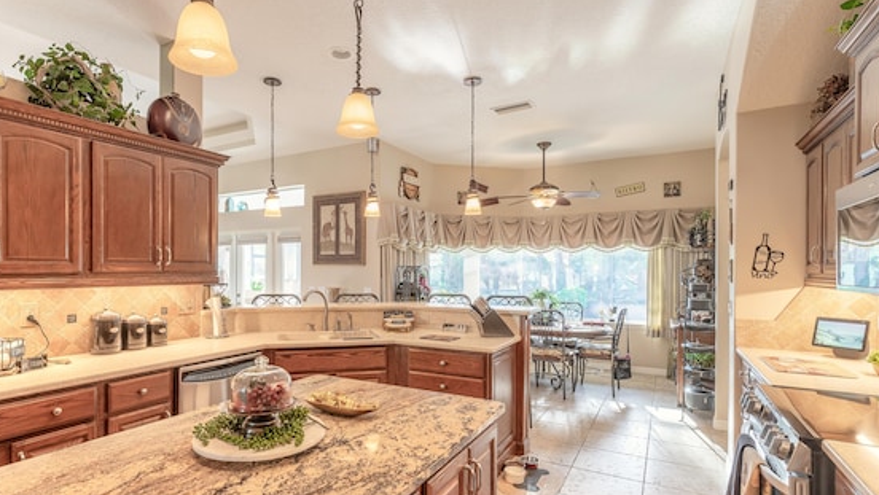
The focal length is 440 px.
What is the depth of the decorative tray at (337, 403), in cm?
165.9
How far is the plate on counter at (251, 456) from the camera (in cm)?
125.2
